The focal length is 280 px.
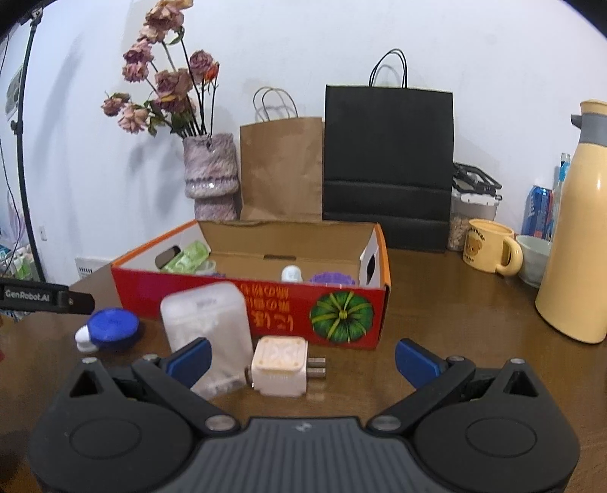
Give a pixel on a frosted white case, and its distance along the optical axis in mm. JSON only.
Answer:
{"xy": [206, 322], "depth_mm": 186}

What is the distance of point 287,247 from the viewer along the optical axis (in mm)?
481

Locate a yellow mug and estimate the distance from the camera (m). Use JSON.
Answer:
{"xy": [489, 250], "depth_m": 0.416}

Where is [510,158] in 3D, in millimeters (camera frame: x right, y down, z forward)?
(489, -276, 497)

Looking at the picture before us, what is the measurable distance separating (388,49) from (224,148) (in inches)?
17.63

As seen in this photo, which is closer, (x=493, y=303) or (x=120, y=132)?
(x=493, y=303)

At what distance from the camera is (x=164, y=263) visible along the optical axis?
39.3 centimetres

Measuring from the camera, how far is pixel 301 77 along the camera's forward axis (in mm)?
545

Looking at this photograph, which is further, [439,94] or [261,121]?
[261,121]

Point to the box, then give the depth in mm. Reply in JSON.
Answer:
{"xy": [341, 310], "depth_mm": 250}

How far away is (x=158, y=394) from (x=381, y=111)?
54.9 cm

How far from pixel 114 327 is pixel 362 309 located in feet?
0.87

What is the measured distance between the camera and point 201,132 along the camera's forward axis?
0.54 meters

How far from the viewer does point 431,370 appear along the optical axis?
0.10 metres

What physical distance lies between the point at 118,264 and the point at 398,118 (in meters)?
0.52

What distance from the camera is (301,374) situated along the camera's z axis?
0.666 ft

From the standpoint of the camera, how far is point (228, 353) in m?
0.20

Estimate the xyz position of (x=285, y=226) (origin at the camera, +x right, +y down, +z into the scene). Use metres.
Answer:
(-0.032, -0.080, 0.466)

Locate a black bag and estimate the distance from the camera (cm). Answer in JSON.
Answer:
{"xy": [388, 167], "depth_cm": 49.0}

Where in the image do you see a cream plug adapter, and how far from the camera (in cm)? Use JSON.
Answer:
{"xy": [280, 366], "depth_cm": 20.5}

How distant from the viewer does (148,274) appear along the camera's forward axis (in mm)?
279

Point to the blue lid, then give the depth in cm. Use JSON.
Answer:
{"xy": [112, 325], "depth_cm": 25.8}

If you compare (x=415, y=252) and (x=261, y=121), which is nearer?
(x=415, y=252)
